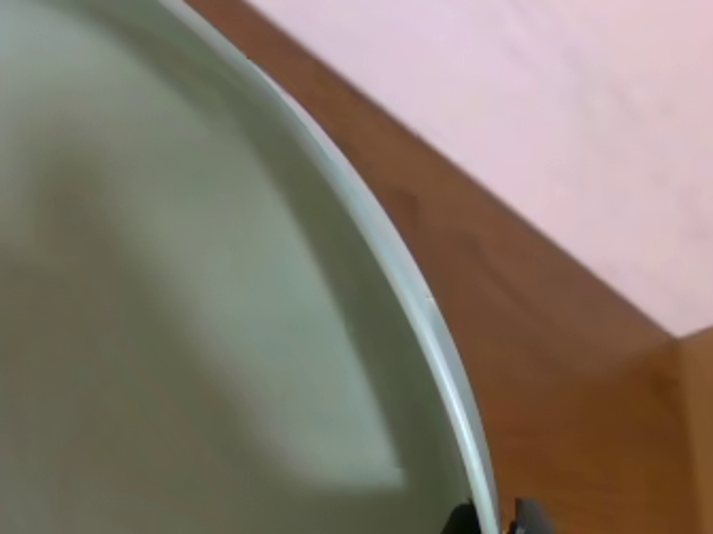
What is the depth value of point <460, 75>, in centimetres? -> Approximately 54.3 centimetres.
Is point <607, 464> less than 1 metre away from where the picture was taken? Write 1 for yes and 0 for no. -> 1
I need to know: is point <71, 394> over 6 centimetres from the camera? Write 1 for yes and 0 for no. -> 1
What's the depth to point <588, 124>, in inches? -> Approximately 22.2 inches.
